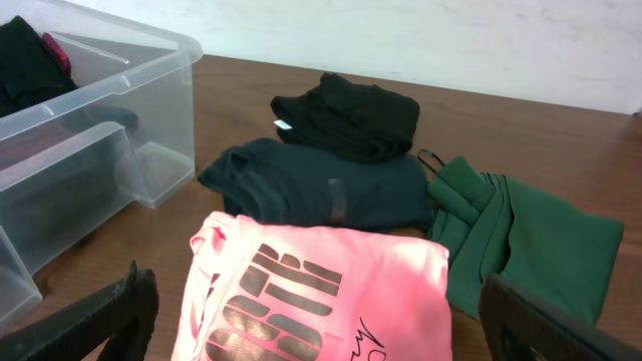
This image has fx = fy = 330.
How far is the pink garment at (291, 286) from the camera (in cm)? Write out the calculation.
Physical size ~ 17.2 cm
Edges: (186, 286), (445, 286)
Apparent size = 445 - 186 = 259 px
Depth = focal length * physical size / apparent size = 330 * 17.2 / 259 = 21.9 cm
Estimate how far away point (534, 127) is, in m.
0.51
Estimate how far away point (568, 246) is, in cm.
27.8
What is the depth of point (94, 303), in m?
0.07
